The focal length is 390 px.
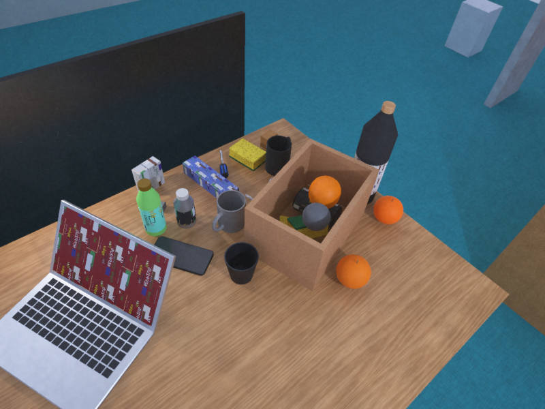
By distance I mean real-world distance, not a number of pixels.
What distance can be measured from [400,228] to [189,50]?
85.0cm

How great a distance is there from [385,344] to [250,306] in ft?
1.019

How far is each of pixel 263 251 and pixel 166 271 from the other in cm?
24.6

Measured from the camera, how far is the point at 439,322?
0.901 m

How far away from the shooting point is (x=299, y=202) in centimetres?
104.6

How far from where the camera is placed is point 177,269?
951 millimetres

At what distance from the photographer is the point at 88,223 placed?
842 millimetres

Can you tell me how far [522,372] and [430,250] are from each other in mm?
959

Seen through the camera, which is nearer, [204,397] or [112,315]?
[204,397]

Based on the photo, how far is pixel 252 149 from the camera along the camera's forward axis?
1200 millimetres

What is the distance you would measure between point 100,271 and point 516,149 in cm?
258.4

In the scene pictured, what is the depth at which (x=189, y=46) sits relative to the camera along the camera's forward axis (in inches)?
48.68

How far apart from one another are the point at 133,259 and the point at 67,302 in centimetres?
19.9

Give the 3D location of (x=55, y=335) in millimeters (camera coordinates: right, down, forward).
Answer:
(-453, 274, 816)

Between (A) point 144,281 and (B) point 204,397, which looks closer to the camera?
(B) point 204,397

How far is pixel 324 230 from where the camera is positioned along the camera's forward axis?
0.966 meters

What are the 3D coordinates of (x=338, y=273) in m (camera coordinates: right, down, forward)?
(0.156, 0.163, 0.918)

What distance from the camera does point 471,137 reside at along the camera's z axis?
255.3 cm

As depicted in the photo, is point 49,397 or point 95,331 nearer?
point 49,397

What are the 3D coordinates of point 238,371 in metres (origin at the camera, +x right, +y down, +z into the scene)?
(-0.071, 0.344, 0.803)

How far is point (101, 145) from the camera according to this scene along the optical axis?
4.119 ft
